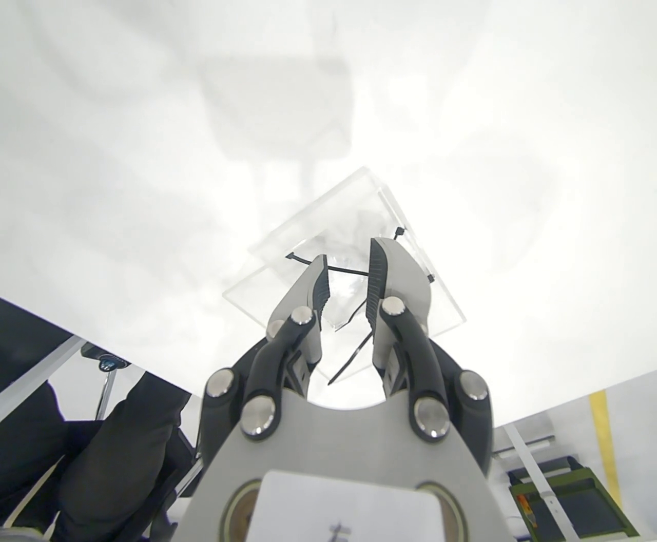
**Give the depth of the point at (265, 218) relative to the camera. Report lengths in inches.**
5.4 in or so.

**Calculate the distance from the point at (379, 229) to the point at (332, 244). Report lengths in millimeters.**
About 31 mm, straight-line.

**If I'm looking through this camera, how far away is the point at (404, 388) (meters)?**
0.068 m from the camera.

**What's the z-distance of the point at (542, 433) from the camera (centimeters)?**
Looks like 172.0 cm.

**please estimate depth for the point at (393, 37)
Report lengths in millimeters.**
99 mm.

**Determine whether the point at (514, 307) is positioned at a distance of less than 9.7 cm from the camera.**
no

